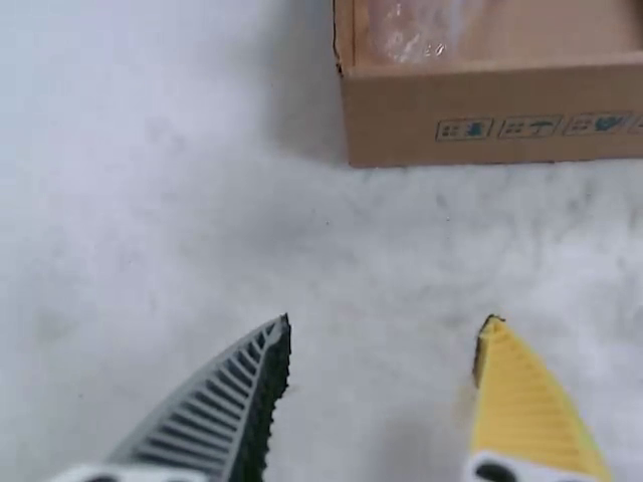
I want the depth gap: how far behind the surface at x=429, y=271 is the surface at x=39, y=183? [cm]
Approximately 4.4 centimeters
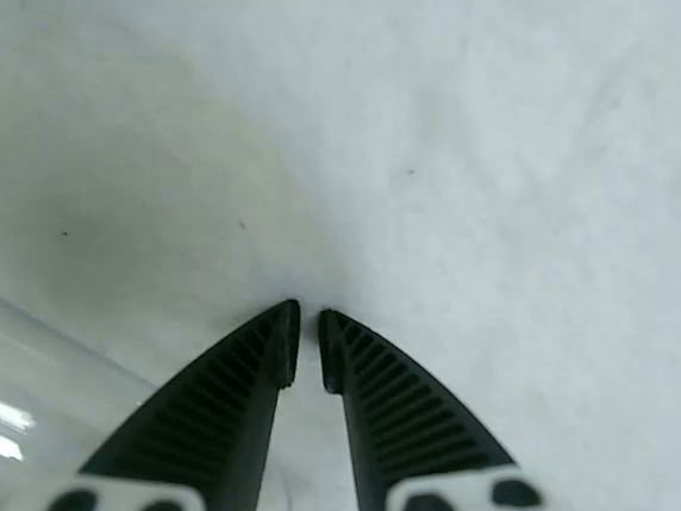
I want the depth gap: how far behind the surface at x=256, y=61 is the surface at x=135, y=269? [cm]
Approximately 2.1 centimeters
